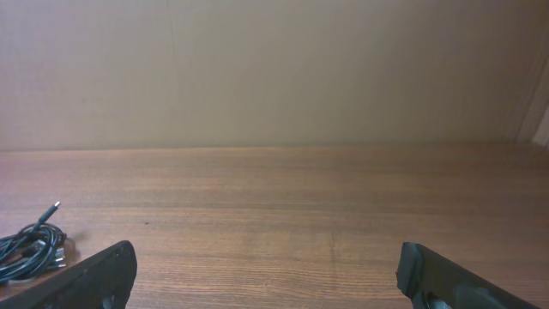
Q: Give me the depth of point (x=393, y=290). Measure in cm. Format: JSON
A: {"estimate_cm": 28.8}
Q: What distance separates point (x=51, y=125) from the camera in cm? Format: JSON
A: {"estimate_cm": 66.3}
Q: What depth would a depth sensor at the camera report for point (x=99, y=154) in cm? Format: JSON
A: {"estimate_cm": 64.4}
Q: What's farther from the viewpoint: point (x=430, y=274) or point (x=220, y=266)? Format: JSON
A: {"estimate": "point (x=220, y=266)"}
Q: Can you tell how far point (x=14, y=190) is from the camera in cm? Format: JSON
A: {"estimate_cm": 51.4}
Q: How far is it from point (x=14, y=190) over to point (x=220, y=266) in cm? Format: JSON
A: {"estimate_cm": 46.3}
